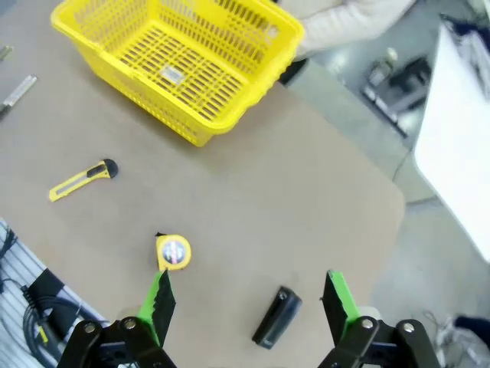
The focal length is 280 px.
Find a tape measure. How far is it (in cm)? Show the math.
Pixel: (173, 253)
Edge pixels: (173, 234), (173, 270)
Apparent span = 270 - 234 = 36 px
Physical span: about 6.0 cm
Distance = focal length * physical span / apparent span = 280 * 6.0 / 36 = 46.7 cm
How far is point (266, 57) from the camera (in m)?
0.474
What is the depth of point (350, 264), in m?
0.550
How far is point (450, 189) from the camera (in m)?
0.709
